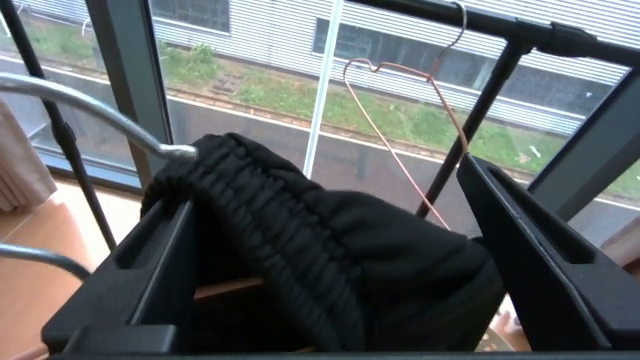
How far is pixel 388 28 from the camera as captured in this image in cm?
79.6

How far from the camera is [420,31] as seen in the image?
0.792 metres
